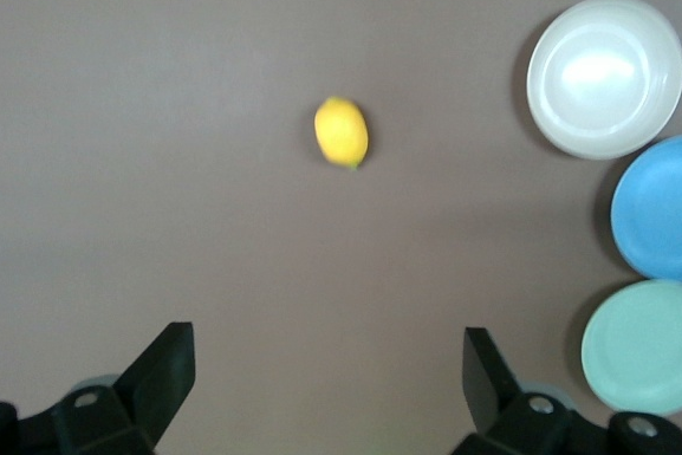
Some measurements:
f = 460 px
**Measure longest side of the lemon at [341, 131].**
Roughly 0.090 m.

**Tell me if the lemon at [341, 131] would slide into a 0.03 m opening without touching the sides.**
No.

